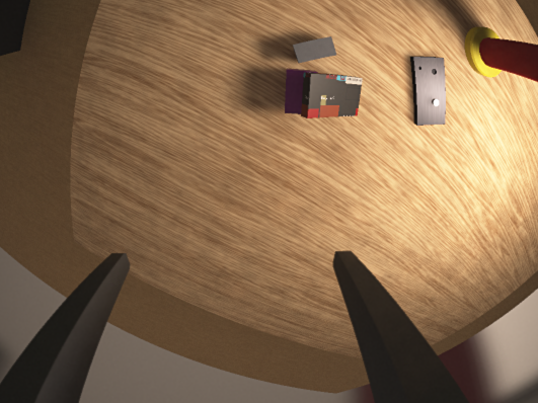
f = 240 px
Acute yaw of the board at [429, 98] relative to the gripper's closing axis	75 degrees
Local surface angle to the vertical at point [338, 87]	56 degrees
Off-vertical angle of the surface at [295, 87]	90 degrees
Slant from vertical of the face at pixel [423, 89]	90 degrees
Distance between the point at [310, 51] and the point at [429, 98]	0.208 m
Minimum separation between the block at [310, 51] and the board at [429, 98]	0.128 m
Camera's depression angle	56 degrees
